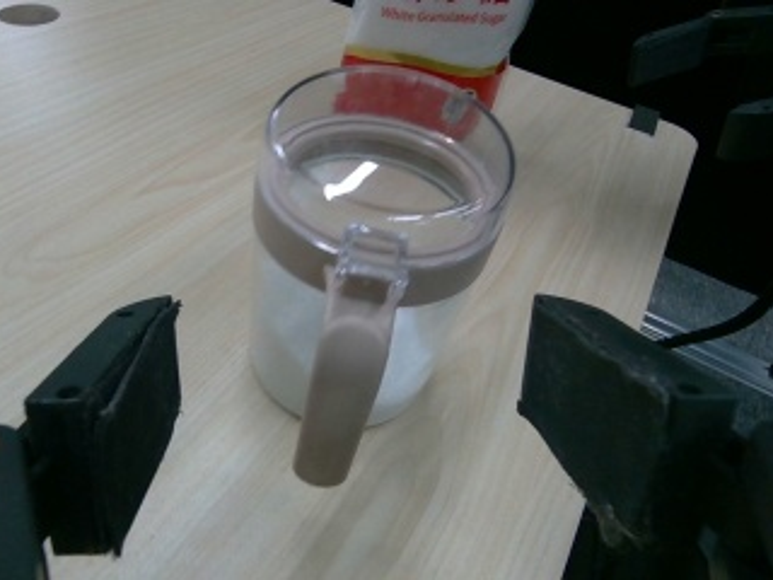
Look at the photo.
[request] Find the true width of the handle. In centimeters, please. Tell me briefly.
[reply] From the image, the width of the handle is estimated at 1.8 cm.
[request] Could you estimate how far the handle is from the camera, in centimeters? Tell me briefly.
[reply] The handle appears at a camera distance of 13.0 cm.
